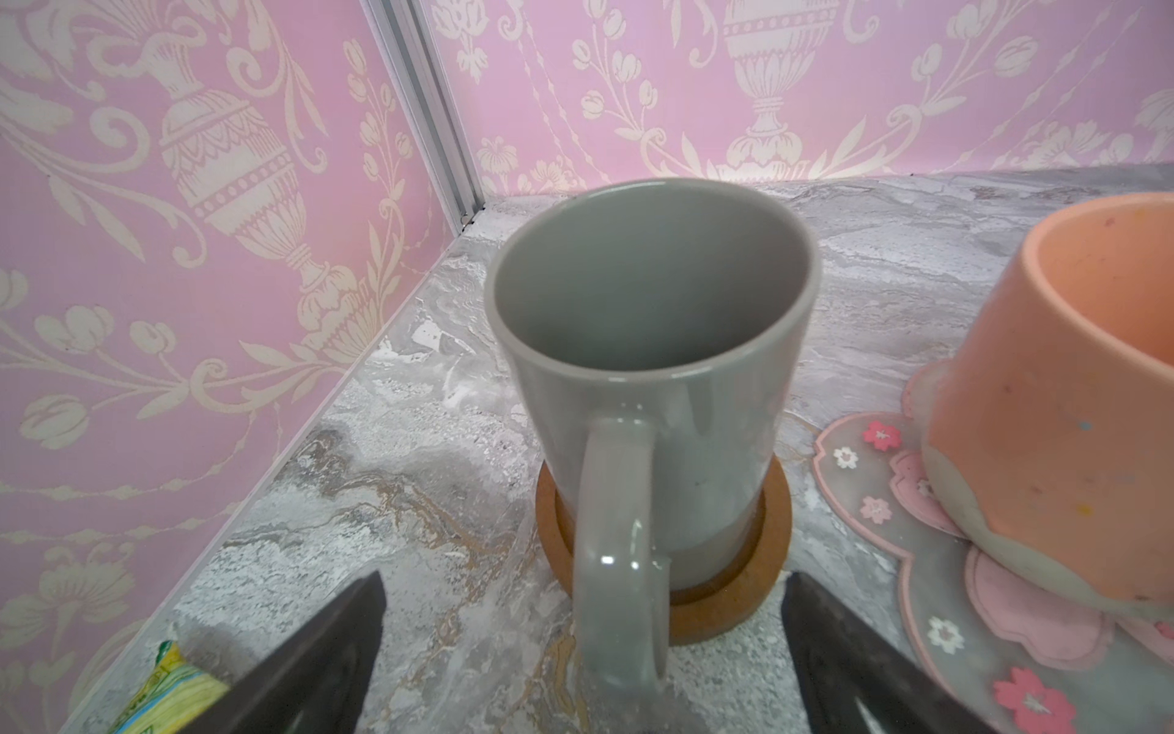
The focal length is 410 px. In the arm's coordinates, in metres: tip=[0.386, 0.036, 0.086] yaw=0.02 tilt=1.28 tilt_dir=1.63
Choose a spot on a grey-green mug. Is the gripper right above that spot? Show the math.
Grey-green mug: at (654, 381)
Where the gripper would land: (583, 593)
Offset right in the image ≈ 0.020 m
Offset up in the image ≈ 0.018 m
Image right, in the arm's axes = (cos(yaw), sin(yaw)) = (cos(0.02), sin(0.02)) = (1.000, 0.020)
Image up, in the arm's axes = (-sin(yaw), cos(yaw)) = (-0.020, 1.000)
Move = offset right * image right + offset up * image up = 0.020 * (1.000, 0.020) + 0.018 * (-0.020, 1.000) = (0.020, 0.018) m
Target = tip + move = (0.386, 0.036) + (0.020, 0.018) = (0.406, 0.054) m
Distance to move = sqrt(0.020^2 + 0.018^2) = 0.027 m
Lined up (within 0.02 m)? 0.027 >= 0.02, so no
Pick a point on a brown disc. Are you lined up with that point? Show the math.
Brown disc: at (762, 572)
Where the gripper would land: (583, 593)
Offset right in the image ≈ 0.059 m
Offset up in the image ≈ 0.025 m
Image right, in the arm's axes = (cos(yaw), sin(yaw)) = (cos(0.02), sin(0.02)) = (1.000, 0.020)
Image up, in the arm's axes = (-sin(yaw), cos(yaw)) = (-0.020, 1.000)
Move = offset right * image right + offset up * image up = 0.059 * (1.000, 0.020) + 0.025 * (-0.020, 1.000) = (0.058, 0.026) m
Target = tip + move = (0.386, 0.036) + (0.058, 0.026) = (0.444, 0.062) m
Distance to move = sqrt(0.058^2 + 0.026^2) = 0.064 m
Lined up (within 0.02 m)? 0.064 >= 0.02, so no
